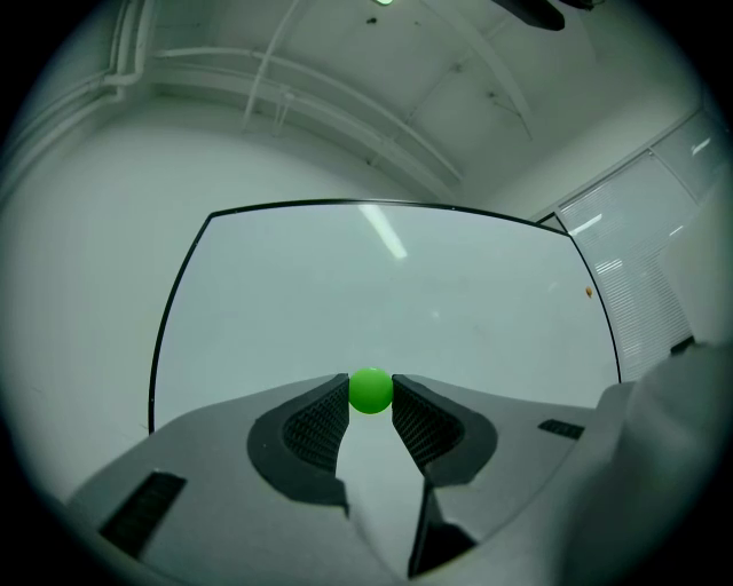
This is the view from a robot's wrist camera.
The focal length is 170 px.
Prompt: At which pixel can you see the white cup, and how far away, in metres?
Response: Not in view.

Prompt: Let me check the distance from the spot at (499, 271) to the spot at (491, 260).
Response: 0.030 meters.

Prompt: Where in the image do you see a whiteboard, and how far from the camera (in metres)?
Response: (344, 299), 0.267 meters

